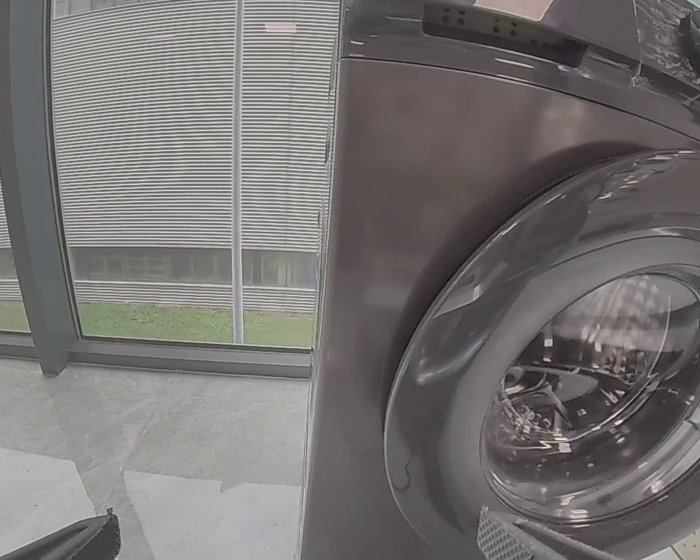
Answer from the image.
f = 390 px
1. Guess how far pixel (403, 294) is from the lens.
29.7 cm
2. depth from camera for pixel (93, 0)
76.4 cm
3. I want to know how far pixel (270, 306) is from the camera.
109.9 cm
